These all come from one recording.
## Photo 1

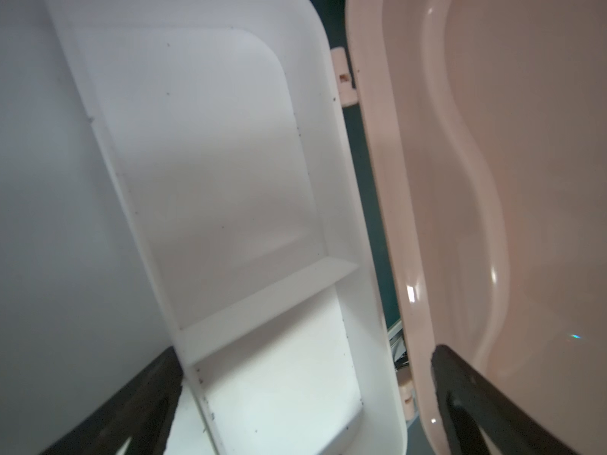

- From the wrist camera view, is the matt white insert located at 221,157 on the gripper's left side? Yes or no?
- yes
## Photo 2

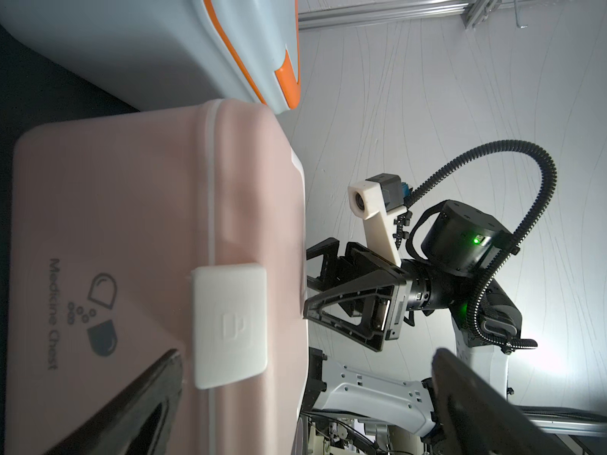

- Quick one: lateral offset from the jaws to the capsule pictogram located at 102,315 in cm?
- 10.4 cm left
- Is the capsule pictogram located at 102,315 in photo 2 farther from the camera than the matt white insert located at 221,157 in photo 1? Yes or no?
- yes
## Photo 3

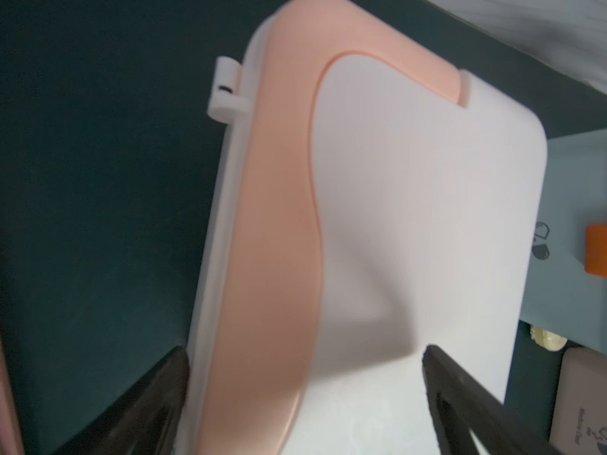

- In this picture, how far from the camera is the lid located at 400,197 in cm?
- about 9.5 cm
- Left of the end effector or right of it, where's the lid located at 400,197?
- right
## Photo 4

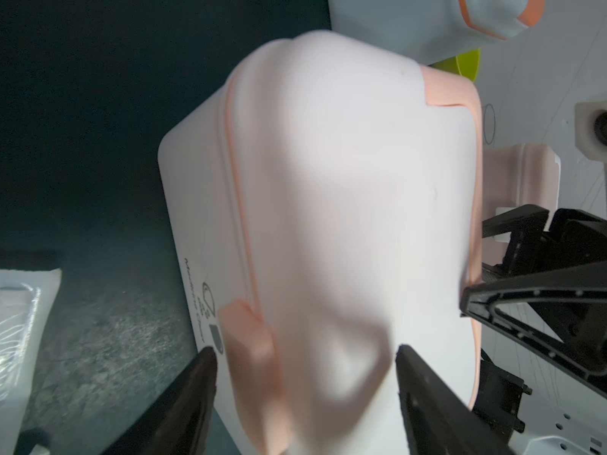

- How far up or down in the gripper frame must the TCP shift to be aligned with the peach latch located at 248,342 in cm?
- 1.4 cm up
